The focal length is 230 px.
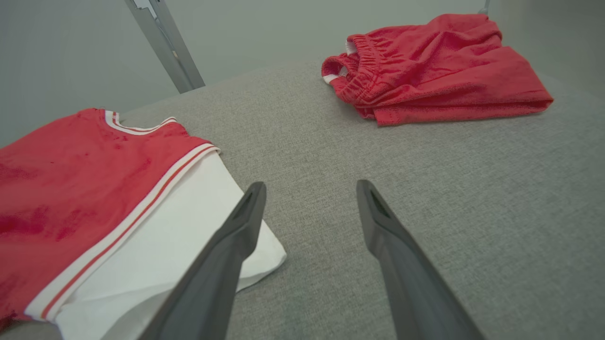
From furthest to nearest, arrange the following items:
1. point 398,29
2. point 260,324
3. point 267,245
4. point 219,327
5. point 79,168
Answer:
point 398,29 → point 79,168 → point 267,245 → point 260,324 → point 219,327

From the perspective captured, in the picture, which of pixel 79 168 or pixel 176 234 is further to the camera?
pixel 79 168

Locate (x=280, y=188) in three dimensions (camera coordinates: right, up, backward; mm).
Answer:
(-16, -15, -175)

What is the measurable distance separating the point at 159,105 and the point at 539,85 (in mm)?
438

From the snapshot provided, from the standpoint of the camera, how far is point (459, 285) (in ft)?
0.386

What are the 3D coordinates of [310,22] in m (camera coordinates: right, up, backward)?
(0.024, 0.406, -0.641)

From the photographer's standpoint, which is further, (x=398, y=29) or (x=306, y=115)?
(x=398, y=29)

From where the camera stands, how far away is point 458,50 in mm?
212

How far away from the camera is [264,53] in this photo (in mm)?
653

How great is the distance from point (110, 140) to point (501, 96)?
38.5 centimetres

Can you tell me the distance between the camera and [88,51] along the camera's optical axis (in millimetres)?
523

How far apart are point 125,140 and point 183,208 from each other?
0.147 meters

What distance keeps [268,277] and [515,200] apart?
0.524 feet

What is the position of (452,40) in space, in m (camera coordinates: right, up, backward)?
(0.142, 0.122, -0.215)

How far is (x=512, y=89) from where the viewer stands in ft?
0.590

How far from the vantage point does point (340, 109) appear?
232 mm

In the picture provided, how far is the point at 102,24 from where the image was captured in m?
0.502

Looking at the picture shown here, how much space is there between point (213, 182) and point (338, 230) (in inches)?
4.13

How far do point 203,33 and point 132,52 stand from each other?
17.6cm

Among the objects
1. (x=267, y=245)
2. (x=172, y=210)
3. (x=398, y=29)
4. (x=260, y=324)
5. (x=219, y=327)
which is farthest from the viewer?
(x=398, y=29)

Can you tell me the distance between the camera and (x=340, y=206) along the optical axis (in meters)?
0.157

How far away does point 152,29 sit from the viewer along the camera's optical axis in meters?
0.541

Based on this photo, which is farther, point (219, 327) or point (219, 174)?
point (219, 174)
